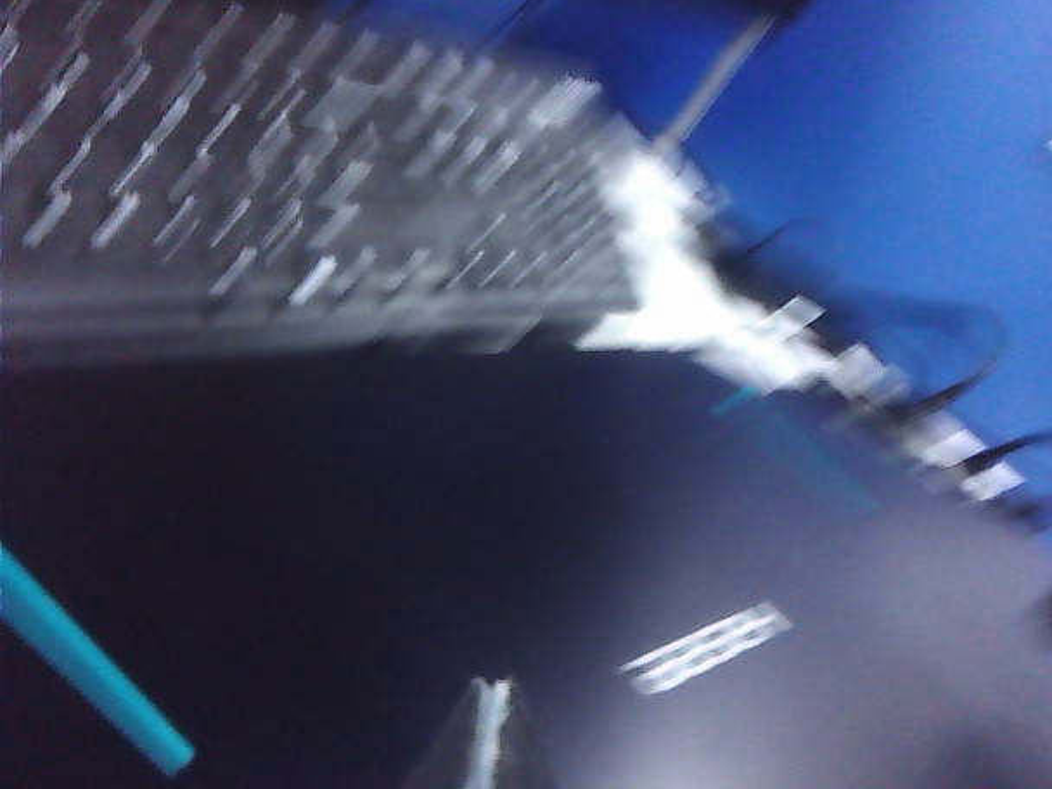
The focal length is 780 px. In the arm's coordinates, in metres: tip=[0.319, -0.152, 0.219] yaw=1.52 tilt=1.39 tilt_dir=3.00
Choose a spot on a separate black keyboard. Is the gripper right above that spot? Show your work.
Separate black keyboard: at (296, 186)
Going straight down, the gripper lands: below the image
Offset right in the image ≈ -0.065 m
Offset up in the image ≈ 0.231 m
Image right, in the arm's axes = (cos(yaw), sin(yaw)) = (cos(1.52), sin(1.52)) = (0.051, 0.999)
Image up, in the arm's axes = (-sin(yaw), cos(yaw)) = (-0.999, 0.051)
Move = offset right × image right + offset up × image up = -0.065 × (0.051, 0.999) + 0.231 × (-0.999, 0.051) = (-0.234, -0.053) m
Goal = tip + move = (0.319, -0.152) + (-0.234, -0.053) = (0.085, -0.205) m
Length of the move = √((-0.234)² + (-0.053)²) = 0.240 m
Lined up (within 0.02 m)? 0.240 ≥ 0.02, so no
